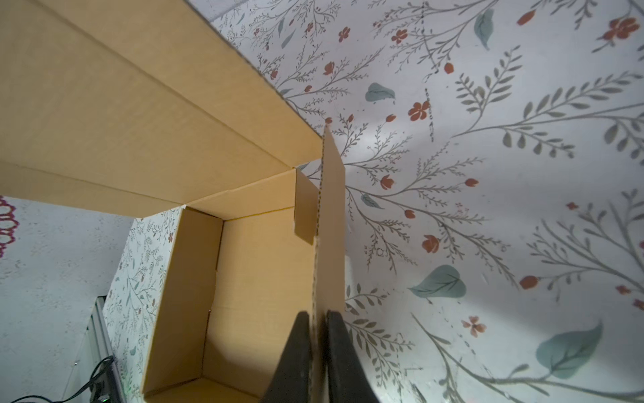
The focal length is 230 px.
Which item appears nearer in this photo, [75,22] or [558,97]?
[75,22]

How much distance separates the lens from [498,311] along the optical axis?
0.432 ft

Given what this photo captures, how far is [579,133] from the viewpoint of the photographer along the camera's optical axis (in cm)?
12.8

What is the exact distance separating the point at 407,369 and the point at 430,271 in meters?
0.063

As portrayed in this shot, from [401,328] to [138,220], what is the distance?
625 mm

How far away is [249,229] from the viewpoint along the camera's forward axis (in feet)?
0.798

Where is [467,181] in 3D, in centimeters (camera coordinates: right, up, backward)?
(10.2, 1.0, -15.6)

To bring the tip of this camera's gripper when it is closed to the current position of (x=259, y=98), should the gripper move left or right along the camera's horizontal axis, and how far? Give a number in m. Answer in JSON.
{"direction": "left", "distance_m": 0.026}

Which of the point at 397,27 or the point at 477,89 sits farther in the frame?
the point at 397,27

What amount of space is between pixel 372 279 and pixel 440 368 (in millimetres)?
64

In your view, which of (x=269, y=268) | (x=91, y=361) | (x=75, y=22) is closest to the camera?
(x=75, y=22)

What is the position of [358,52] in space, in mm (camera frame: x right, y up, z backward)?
(42, 145, -244)

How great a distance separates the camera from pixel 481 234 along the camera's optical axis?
145 millimetres

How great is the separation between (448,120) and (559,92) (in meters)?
0.060

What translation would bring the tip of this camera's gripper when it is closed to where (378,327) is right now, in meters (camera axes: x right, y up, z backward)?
(0.043, -0.040, -0.073)

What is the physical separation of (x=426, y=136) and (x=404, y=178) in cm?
3.6

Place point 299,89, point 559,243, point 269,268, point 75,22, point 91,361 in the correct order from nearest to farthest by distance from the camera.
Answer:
point 75,22, point 559,243, point 269,268, point 299,89, point 91,361

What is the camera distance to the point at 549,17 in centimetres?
14.9

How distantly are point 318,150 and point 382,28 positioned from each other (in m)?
0.180

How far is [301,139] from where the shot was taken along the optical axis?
123mm

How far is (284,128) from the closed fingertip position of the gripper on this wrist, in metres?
0.087

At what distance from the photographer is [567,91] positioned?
0.136 metres

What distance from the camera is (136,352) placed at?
392mm

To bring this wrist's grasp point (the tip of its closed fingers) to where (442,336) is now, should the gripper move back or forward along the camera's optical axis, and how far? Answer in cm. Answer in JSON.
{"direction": "forward", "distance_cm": 4.9}

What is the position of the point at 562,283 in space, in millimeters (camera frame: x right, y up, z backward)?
(129, -43, -119)

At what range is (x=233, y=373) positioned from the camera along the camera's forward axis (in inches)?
8.15

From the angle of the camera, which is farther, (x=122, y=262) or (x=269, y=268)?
(x=122, y=262)
